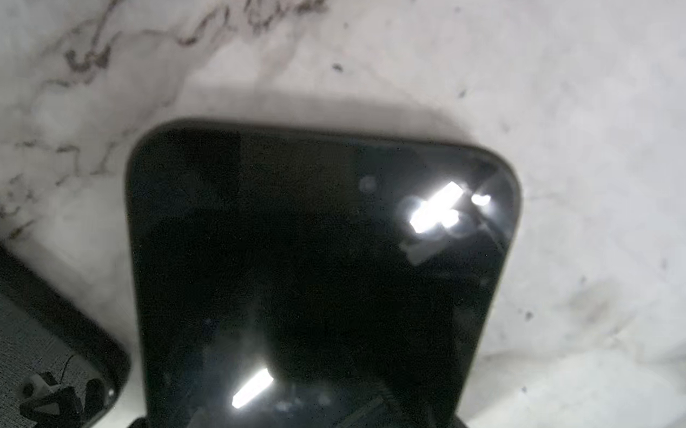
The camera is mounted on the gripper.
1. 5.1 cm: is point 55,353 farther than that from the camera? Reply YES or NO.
YES
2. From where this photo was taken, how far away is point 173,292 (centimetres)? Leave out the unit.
6.9
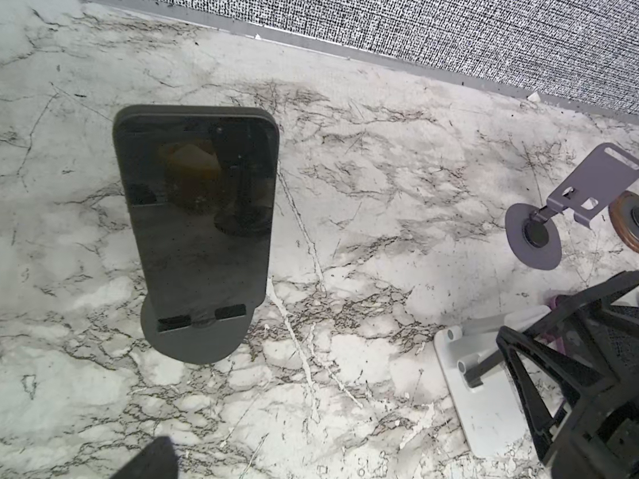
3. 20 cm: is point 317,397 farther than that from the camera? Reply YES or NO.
YES
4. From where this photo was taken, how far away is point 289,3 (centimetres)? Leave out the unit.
46.8
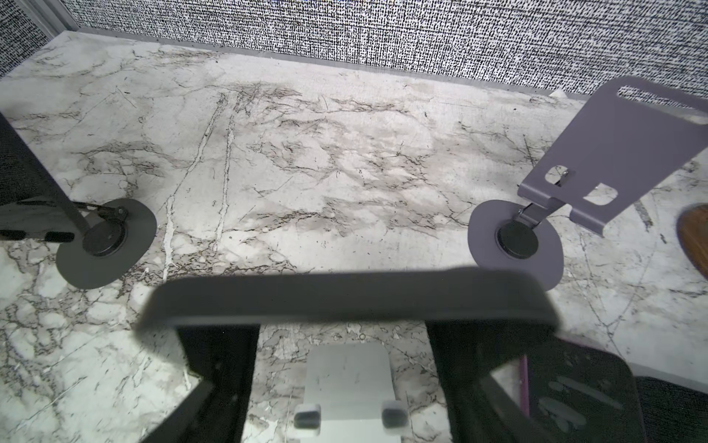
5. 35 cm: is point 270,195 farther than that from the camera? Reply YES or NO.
NO
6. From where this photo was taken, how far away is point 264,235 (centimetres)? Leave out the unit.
23.6
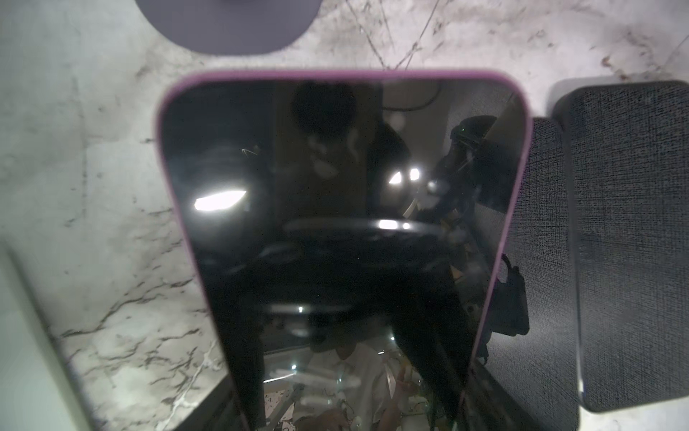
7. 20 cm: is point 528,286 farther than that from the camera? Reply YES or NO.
NO
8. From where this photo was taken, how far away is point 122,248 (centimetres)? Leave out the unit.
10.1
